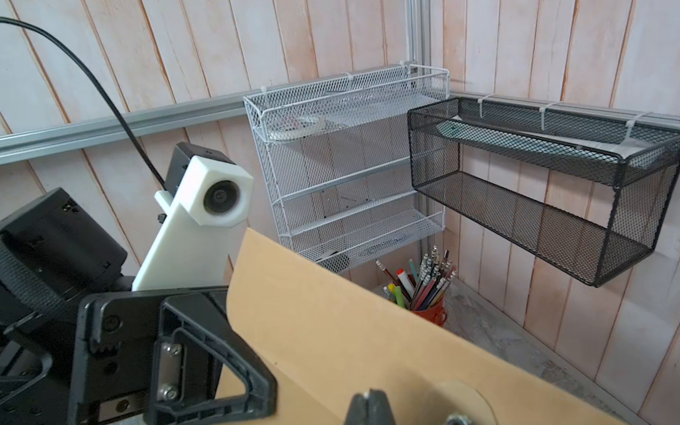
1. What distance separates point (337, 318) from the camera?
125 millimeters
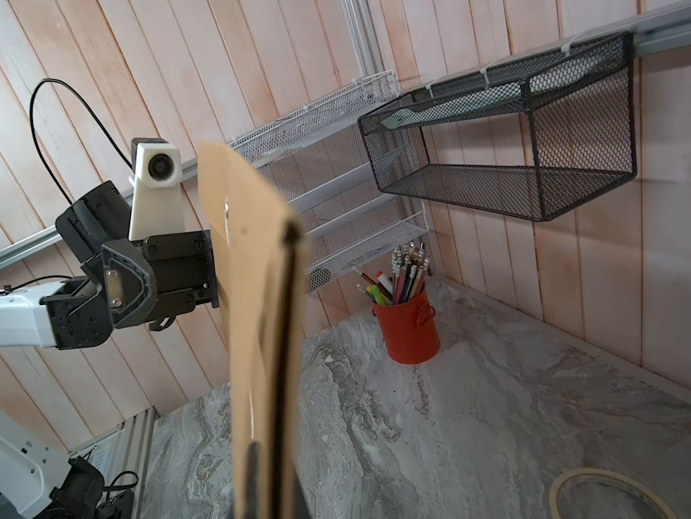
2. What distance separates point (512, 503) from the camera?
427 millimeters
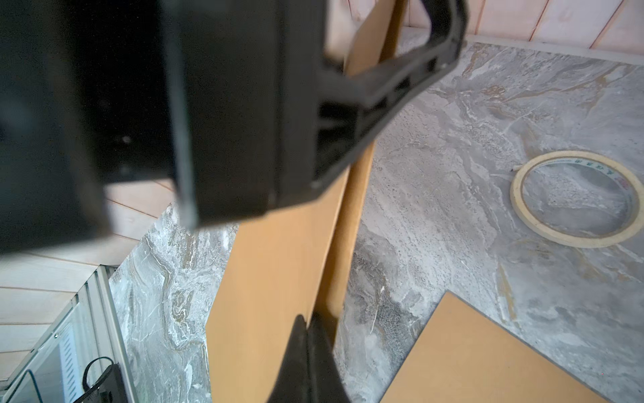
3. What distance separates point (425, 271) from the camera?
251 millimeters
